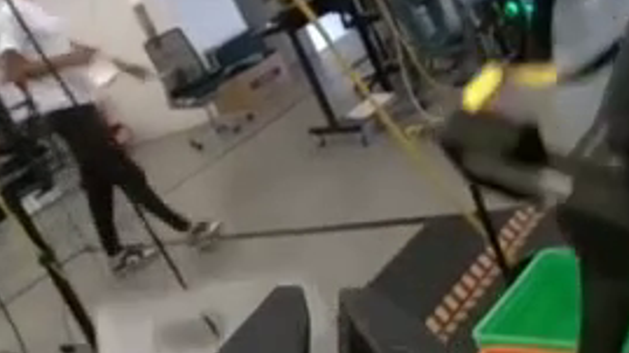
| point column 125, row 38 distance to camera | 6.03 metres |
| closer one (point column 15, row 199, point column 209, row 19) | point column 15, row 199 |
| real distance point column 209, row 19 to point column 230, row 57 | 0.35 metres |
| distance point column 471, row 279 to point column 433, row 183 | 1.08 metres |
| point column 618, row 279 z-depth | 0.27 metres |
